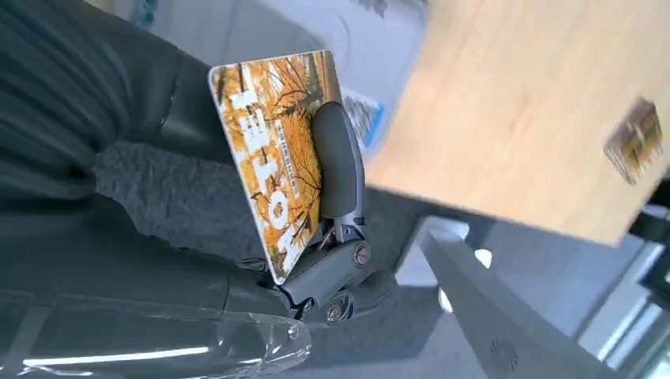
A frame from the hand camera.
> What's the distance from my viewpoint to pixel (396, 55)?
16.2 cm
> What is the depth value of pixel (570, 144)?
30.2 cm
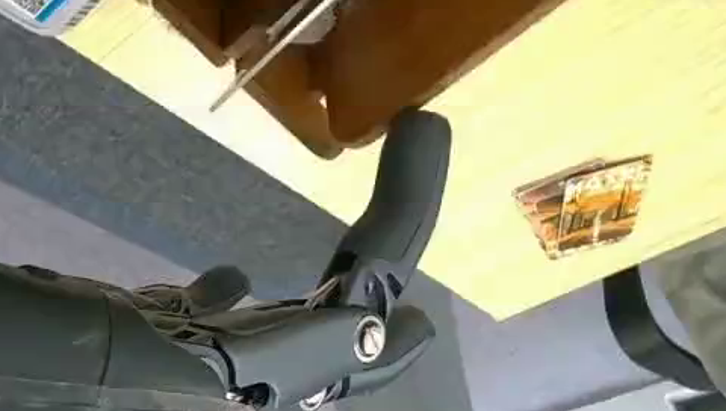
> What's the distance from my viewpoint to pixel (276, 265)?
196.2 cm
> What is the depth value of pixel (112, 133)?
141.6 cm
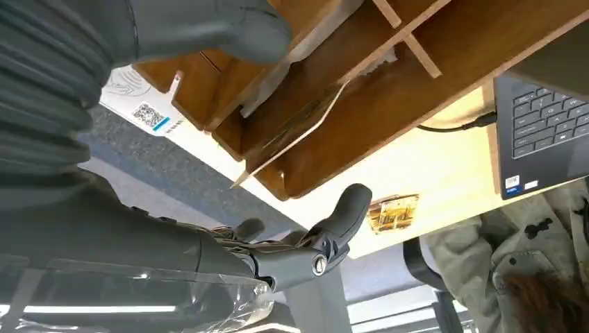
> What's the distance from my viewpoint to the tray near (417, 91)?
13.3 cm
> What is the depth value of pixel (566, 286)?
59.3 cm
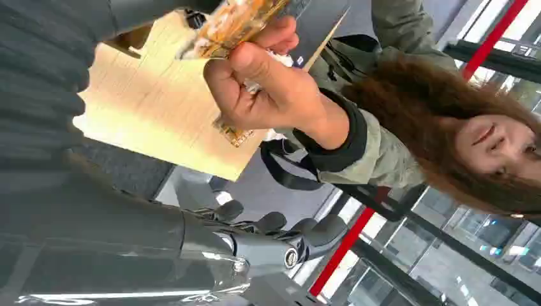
> What's the distance from my viewpoint to pixel (265, 289)?
111.2 cm
> What is the depth value of pixel (308, 199)?
309.2 cm
